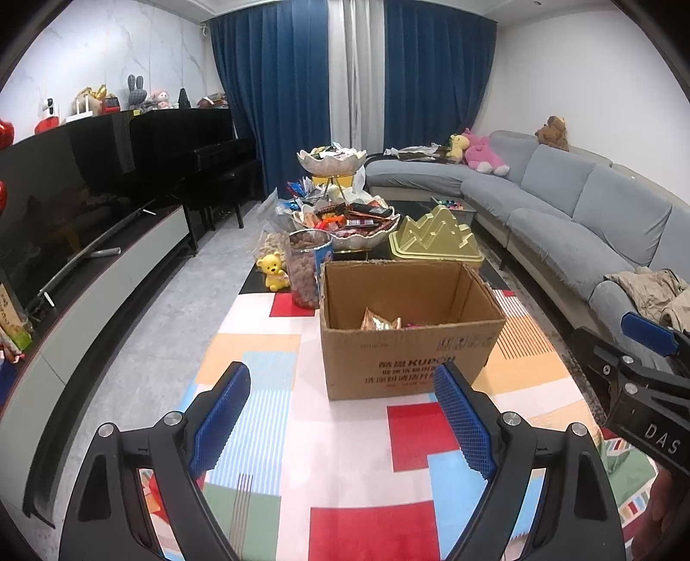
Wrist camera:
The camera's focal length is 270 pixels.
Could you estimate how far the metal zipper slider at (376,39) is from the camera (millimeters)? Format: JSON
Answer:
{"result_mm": null}
Give the pixel coordinates of an open cardboard box. Format: JSON
Answer:
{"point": [410, 341]}
